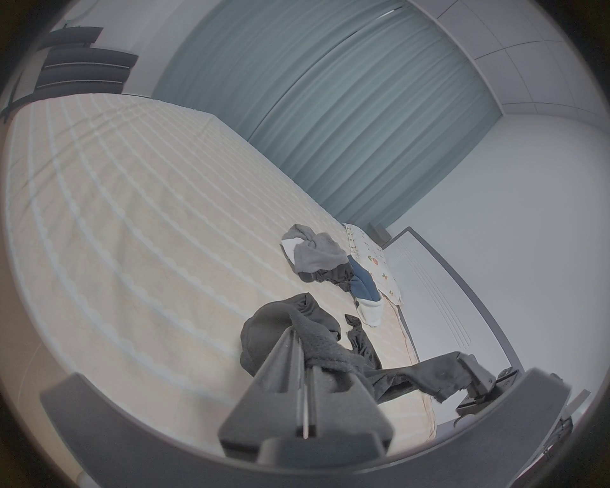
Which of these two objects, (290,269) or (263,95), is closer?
(290,269)

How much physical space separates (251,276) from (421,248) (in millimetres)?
1277

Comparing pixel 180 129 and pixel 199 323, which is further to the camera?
pixel 180 129

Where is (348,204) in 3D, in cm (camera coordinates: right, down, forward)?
(46.9, -41.0, 167.0)

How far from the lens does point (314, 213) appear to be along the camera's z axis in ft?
3.519

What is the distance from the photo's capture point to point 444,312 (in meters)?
0.686

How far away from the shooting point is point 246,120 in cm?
133.0

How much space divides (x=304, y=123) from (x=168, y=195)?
1449mm

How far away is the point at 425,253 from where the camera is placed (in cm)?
105.1

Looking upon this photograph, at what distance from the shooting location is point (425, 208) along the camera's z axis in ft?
4.532

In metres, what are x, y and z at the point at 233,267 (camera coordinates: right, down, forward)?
(-0.152, 0.053, 0.340)

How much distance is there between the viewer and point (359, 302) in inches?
23.60

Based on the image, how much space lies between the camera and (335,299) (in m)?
0.552

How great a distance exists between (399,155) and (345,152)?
0.549 m

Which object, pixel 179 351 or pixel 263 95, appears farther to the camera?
pixel 263 95

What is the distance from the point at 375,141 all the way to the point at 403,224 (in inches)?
34.22

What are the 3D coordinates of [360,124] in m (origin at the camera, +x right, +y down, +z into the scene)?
(0.525, -1.098, 1.272)

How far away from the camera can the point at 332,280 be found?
1.996 ft

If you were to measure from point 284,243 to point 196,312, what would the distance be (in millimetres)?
331

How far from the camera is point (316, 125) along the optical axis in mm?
1319

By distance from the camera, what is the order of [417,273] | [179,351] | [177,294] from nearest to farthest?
[179,351], [177,294], [417,273]

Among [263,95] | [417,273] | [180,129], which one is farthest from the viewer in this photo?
[263,95]

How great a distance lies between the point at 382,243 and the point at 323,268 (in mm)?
1235
